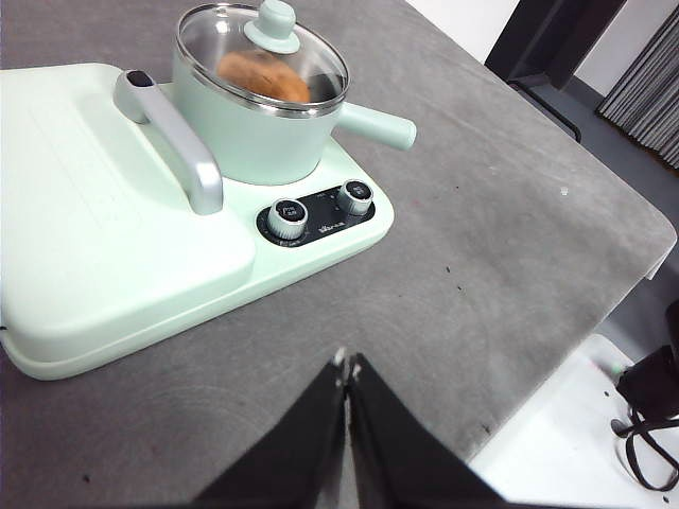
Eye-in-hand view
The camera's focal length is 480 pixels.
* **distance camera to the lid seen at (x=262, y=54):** 42.2 cm.
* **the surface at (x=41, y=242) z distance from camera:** 30.8 cm.
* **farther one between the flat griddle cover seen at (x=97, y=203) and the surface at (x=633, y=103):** The surface at (x=633, y=103).
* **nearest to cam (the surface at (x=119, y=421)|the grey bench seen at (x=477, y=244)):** The surface at (x=119, y=421).
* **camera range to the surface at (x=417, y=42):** 94.2 cm.
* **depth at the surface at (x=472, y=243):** 60.1 cm.
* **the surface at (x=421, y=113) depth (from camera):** 76.7 cm.
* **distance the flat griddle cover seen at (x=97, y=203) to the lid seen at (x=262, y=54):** 19.0 cm.
